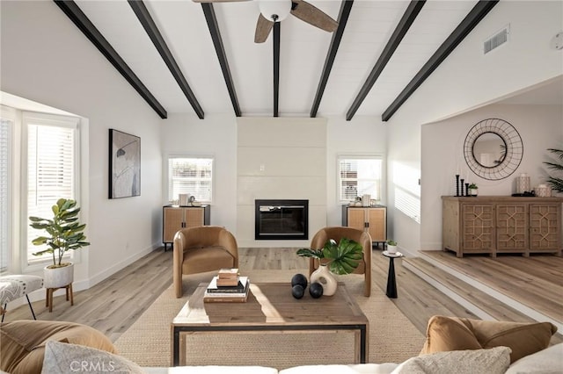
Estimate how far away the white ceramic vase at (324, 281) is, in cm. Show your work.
Edge pixels: (312, 272), (335, 292)
True size ≈ 25.6 cm
Size in the image = √((335 − 312)² + (292 − 272)²) = 30 px
Focal length ≈ 290 px
Depth = focal length × true size ÷ size in the image = 290 × 25.6 ÷ 30 = 247.5 cm
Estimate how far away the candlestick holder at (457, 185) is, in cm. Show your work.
Edge pixels: (457, 174), (457, 196)
True size ≈ 36.5 cm
Size in the image = 196 − 174 = 22 px
Depth = focal length × true size ÷ size in the image = 290 × 36.5 ÷ 22 = 481.1 cm
